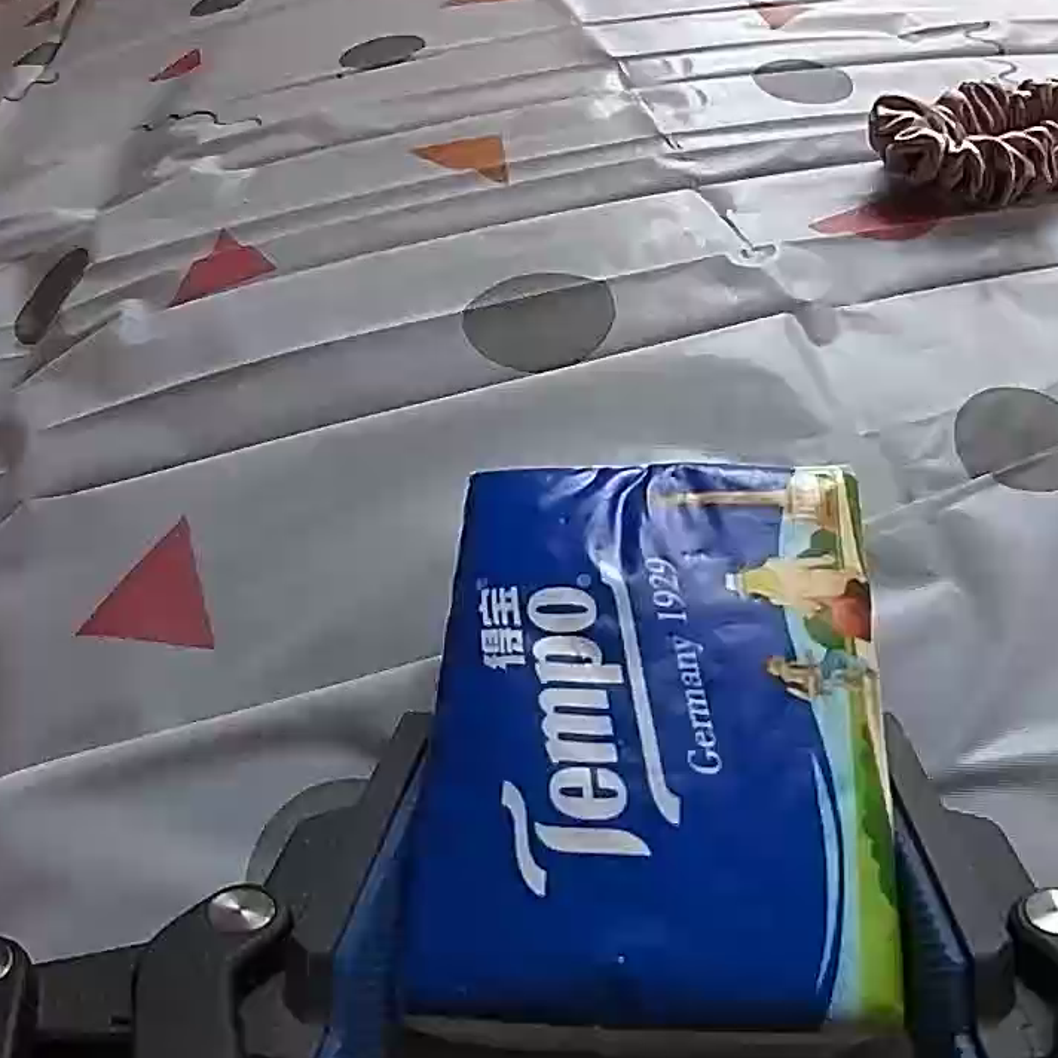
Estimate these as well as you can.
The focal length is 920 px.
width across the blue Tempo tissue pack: 0.049 metres
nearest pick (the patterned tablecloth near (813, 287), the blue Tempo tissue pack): the blue Tempo tissue pack
